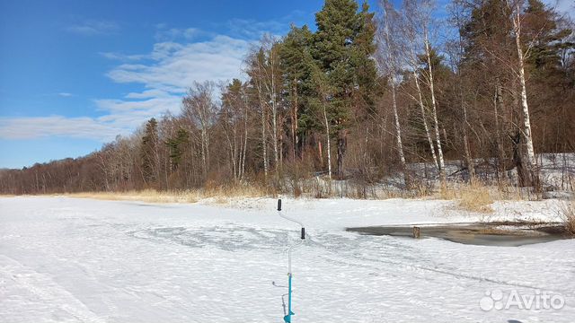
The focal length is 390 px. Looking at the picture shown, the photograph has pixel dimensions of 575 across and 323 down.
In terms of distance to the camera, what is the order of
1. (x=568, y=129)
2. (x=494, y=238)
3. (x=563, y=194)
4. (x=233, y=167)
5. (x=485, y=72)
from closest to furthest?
(x=494, y=238)
(x=563, y=194)
(x=485, y=72)
(x=568, y=129)
(x=233, y=167)

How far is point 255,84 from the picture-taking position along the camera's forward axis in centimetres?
3547

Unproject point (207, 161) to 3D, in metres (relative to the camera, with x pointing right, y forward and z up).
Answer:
(-9.89, 47.66, -0.06)

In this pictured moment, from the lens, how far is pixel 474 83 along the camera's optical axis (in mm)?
22156

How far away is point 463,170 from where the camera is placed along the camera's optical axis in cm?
2508

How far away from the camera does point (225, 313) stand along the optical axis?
14.9 feet

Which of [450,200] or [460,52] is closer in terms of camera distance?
[450,200]

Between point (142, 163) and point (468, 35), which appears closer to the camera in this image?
point (468, 35)

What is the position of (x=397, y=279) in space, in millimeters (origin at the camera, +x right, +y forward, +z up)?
(1622, 5711, -1742)

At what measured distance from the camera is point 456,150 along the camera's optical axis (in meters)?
26.5

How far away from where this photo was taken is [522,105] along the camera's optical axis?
16.6 meters

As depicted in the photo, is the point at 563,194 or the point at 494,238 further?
the point at 563,194

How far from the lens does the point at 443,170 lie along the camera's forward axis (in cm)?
2031

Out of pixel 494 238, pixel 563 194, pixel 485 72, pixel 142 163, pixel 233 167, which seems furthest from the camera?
pixel 142 163

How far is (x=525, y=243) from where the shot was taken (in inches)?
328

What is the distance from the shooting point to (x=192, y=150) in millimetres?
52844

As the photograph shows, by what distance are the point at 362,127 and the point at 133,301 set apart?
26593mm

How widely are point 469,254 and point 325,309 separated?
3890 mm

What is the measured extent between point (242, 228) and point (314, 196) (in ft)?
34.5

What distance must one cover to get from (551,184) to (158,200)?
85.2ft

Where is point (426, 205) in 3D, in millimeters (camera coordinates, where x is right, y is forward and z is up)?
(5730, 15992, -1836)

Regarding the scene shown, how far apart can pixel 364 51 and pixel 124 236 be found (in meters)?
21.0

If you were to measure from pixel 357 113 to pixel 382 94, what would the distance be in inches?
144
